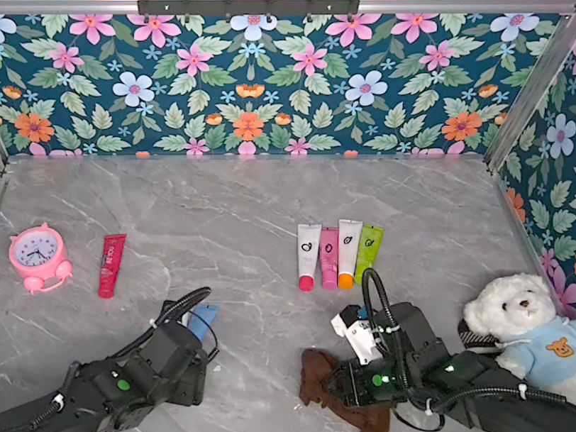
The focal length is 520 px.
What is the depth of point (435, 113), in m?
1.167
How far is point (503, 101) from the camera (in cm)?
114.4
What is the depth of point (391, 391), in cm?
72.8
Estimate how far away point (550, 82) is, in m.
1.064
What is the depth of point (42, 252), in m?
1.028
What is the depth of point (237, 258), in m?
1.050
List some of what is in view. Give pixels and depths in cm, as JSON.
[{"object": "magenta toothpaste tube", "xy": [114, 246], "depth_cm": 105.5}, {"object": "pink toothpaste tube", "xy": [328, 245], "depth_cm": 105.0}, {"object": "pink alarm clock", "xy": [38, 253], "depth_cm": 102.2}, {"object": "white toothpaste tube orange cap", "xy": [349, 232], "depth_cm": 107.3}, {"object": "metal hook rail", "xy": [185, 6], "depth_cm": 93.4}]
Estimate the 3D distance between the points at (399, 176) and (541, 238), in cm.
31.7
